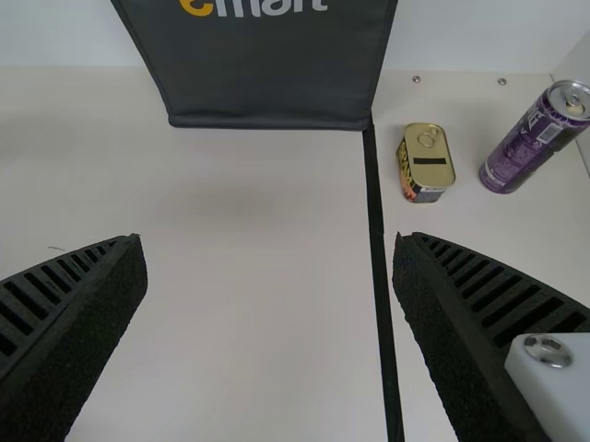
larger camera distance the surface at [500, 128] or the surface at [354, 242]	The surface at [500, 128]
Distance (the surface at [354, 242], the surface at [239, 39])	27.7 centimeters
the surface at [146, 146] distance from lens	52.4 centimeters
